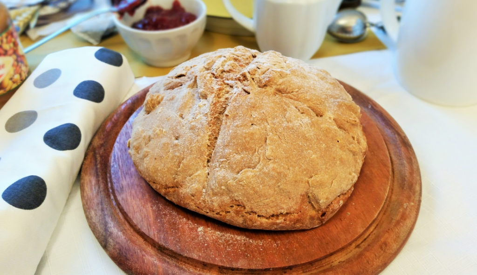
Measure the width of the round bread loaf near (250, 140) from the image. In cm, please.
18.3

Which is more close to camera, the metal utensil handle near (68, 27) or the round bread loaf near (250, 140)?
round bread loaf

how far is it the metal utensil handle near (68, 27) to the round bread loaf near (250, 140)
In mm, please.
337

